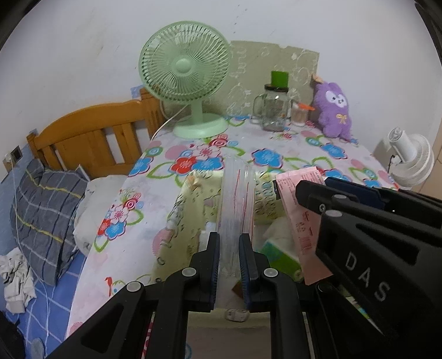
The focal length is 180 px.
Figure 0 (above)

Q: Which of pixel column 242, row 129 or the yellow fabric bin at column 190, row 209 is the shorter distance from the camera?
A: Checking pixel column 242, row 129 against the yellow fabric bin at column 190, row 209, the one with less depth is the yellow fabric bin at column 190, row 209.
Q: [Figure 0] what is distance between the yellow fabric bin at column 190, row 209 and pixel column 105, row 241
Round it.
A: Pixel column 105, row 241 lies at a distance from the yellow fabric bin at column 190, row 209 of about 18 centimeters.
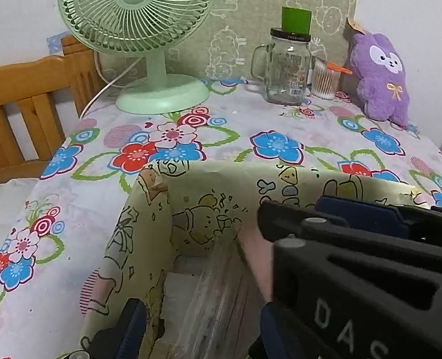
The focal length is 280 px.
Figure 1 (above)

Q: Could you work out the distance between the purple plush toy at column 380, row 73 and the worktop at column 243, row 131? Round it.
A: The vector from the purple plush toy at column 380, row 73 to the worktop at column 243, row 131 has a length of 34 centimeters.
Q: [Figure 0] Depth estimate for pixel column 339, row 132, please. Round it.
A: Pixel column 339, row 132 is at a depth of 49 centimeters.
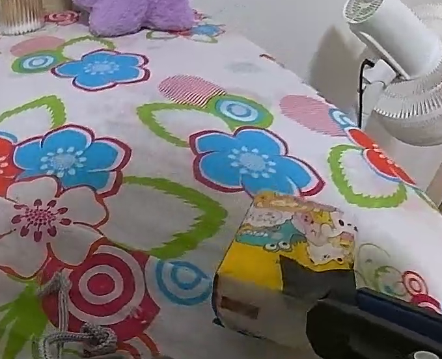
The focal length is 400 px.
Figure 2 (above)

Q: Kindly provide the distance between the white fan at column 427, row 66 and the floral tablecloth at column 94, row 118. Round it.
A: The distance from the white fan at column 427, row 66 to the floral tablecloth at column 94, row 118 is 56 centimeters.
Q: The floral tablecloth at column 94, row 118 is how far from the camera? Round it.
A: As far as I can tell, the floral tablecloth at column 94, row 118 is 27 centimeters from the camera.
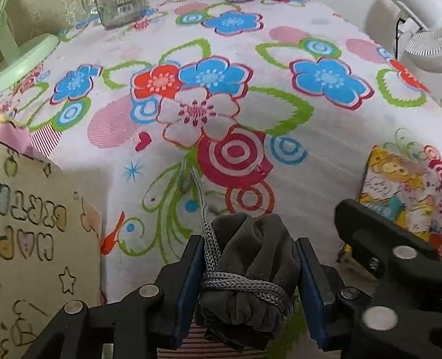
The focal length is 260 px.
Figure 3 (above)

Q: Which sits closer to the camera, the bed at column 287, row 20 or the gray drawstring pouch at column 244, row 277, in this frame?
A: The bed at column 287, row 20 and the gray drawstring pouch at column 244, row 277 differ in depth, and the closer of them is the gray drawstring pouch.
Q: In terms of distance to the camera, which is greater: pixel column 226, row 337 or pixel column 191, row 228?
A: Comparing how far pixel column 226, row 337 and pixel column 191, row 228 are from the camera, the farther is pixel column 191, row 228.
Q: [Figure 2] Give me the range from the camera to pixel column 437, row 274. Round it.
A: Measured from the camera, pixel column 437, row 274 is 21 centimeters away.
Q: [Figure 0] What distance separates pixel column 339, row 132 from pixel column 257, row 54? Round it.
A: The Euclidean distance from pixel column 339, row 132 to pixel column 257, row 54 measures 38 centimeters.
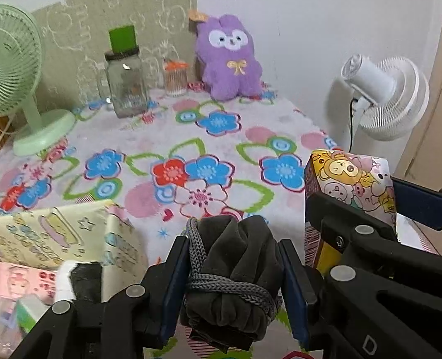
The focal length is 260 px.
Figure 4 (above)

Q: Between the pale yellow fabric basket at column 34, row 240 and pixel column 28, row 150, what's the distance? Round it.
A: The estimated distance from pixel column 28, row 150 to the pale yellow fabric basket at column 34, row 240 is 34 centimeters.
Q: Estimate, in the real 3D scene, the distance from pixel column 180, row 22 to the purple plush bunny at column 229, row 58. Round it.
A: The distance from pixel column 180, row 22 to the purple plush bunny at column 229, row 58 is 17 centimeters.
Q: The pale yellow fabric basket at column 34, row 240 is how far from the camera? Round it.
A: The range from the camera to the pale yellow fabric basket at column 34, row 240 is 19 centimeters.
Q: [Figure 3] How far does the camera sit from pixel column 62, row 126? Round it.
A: As far as I can tell, pixel column 62, row 126 is 22 centimeters from the camera.
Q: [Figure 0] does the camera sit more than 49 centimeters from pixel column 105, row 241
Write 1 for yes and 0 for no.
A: 0
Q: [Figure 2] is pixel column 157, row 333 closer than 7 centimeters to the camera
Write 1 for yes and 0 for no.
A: 0
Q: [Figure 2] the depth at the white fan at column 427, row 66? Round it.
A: The camera sees the white fan at column 427, row 66 at a depth of 59 centimeters.
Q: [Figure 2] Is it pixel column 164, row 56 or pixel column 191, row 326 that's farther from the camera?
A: Between pixel column 164, row 56 and pixel column 191, row 326, the greater distance from the camera belongs to pixel column 164, row 56.
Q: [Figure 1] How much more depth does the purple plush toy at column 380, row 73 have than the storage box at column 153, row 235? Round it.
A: The purple plush toy at column 380, row 73 is farther from the camera than the storage box at column 153, row 235 by 32 centimeters.
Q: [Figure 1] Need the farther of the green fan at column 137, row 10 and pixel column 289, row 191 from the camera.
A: Of the green fan at column 137, row 10 and pixel column 289, row 191, the one farther from the camera is the green fan at column 137, row 10.
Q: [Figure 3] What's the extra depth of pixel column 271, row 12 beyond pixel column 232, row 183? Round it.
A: The extra depth of pixel column 271, row 12 over pixel column 232, row 183 is 16 centimeters.
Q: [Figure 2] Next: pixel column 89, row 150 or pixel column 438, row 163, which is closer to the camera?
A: The nearer to the camera, of pixel column 89, row 150 and pixel column 438, row 163, is pixel column 89, row 150.
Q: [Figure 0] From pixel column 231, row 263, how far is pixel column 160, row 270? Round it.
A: The distance of pixel column 231, row 263 from pixel column 160, row 270 is about 6 centimeters.
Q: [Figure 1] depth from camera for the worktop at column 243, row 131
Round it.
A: From where the picture was taken, the worktop at column 243, row 131 is about 40 centimeters away.
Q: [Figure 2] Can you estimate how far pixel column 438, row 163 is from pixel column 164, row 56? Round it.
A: As the crow flies, pixel column 164, row 56 to pixel column 438, row 163 is 110 centimeters.
